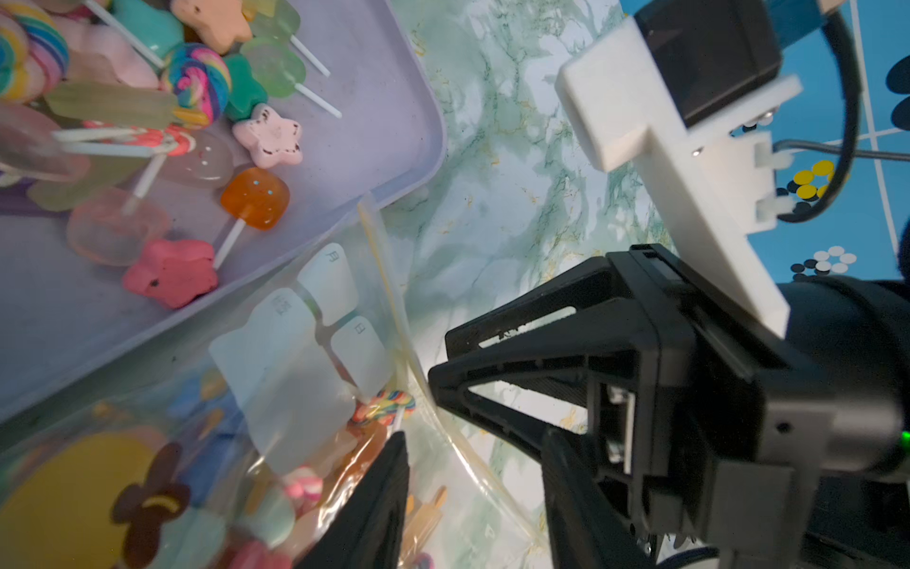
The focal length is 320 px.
Input: how far ahead along the gripper direction is the lilac plastic tray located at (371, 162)
Round it. Say it as you would aloud.
Output: eleven centimetres
Input: The lilac plastic tray: lateral and vertical shift needed to align the TCP? Round it. Say it as you would aloud.
Output: left five centimetres and up six centimetres
